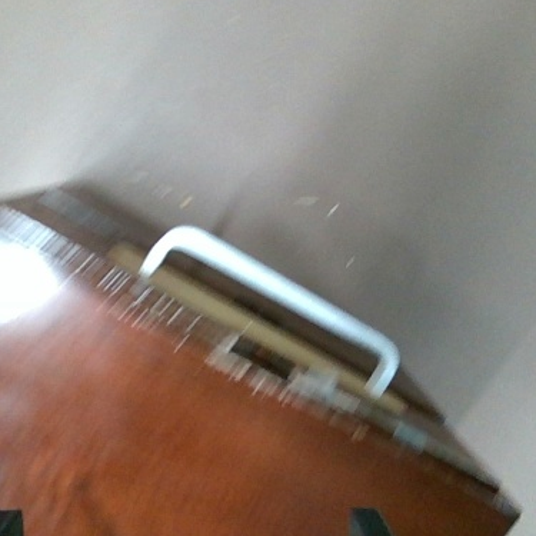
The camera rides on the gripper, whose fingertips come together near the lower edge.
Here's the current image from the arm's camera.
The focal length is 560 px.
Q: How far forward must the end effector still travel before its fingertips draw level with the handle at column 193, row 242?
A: around 157 millimeters
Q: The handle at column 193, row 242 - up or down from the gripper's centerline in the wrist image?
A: up
